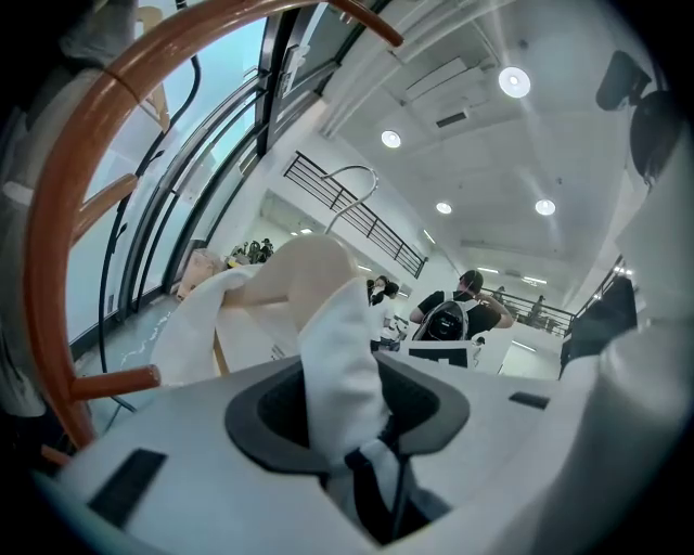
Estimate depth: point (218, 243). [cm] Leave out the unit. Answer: 243.1
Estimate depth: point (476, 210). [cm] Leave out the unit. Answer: 482.9
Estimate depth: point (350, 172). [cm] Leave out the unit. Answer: 444.1
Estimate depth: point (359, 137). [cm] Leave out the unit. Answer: 404.6
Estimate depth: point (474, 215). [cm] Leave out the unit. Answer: 505.1
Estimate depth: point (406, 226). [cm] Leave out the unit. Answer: 599.7
